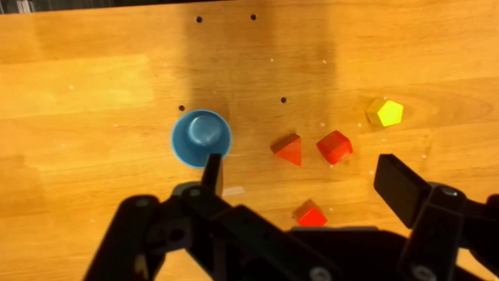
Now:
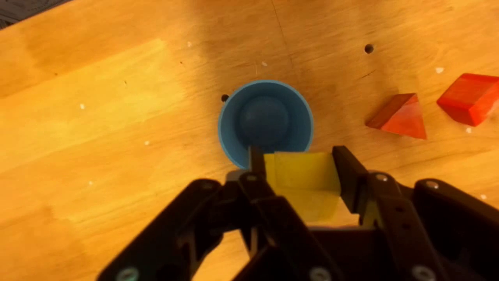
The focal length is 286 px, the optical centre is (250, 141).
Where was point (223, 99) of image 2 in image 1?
[180, 108]
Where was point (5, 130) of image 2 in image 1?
[0, 88]
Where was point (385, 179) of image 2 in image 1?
on the gripper
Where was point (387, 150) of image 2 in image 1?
[281, 167]
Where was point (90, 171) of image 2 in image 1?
[65, 136]
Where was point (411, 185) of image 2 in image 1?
[291, 194]
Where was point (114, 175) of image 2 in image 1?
[84, 143]
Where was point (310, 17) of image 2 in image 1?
[251, 70]
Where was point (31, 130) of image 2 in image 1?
[23, 94]
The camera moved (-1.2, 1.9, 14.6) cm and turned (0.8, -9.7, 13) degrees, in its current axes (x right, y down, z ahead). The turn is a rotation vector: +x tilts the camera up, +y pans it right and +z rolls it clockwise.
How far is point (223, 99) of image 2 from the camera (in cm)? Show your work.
In image 1: (180, 108)
Lens distortion: small
Without the rotation = (180, 108) rotated by (-0.8, 9.7, -13) degrees = (224, 124)
Parallax in y = 124 − 99 = 25 px
Pixels from centre = 124 − 141 = -17 px
Depth = (focal length × move down − pixels from centre × move ahead) / parallax = (286 × 1.9 − (-17) × 14.6) / 25 = (543.4 − (-248.2)) / 25 = 791.6 / 25 = 31.7 cm
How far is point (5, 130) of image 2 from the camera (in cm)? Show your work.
In image 1: (0, 88)
Lens distortion: small
Without the rotation = (0, 88) rotated by (-0.8, 9.7, -13) degrees = (71, 144)
Parallax in x = 71 − 5 = 66 px
Pixels from centre = 71 − 250 = -179 px
Depth = (focal length × move right − pixels from centre × move ahead) / parallax = (286 × (-1.2) − (-179) × 14.6) / 66 = (-343.2 − (-2613.4)) / 66 = 2270.2 / 66 = 34.4 cm
